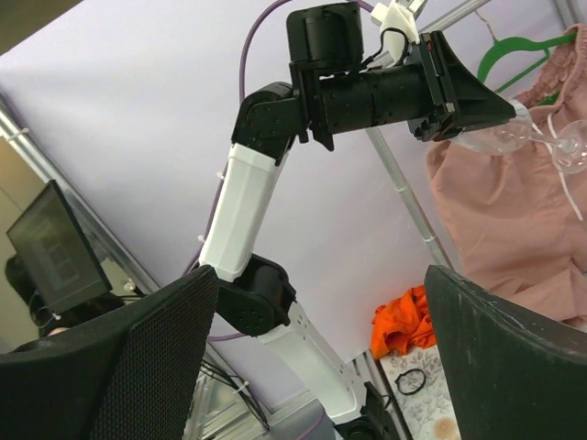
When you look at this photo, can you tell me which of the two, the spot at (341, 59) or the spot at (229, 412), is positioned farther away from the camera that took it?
The more distant is the spot at (229, 412).

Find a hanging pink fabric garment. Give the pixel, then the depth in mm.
(518, 221), 645 mm

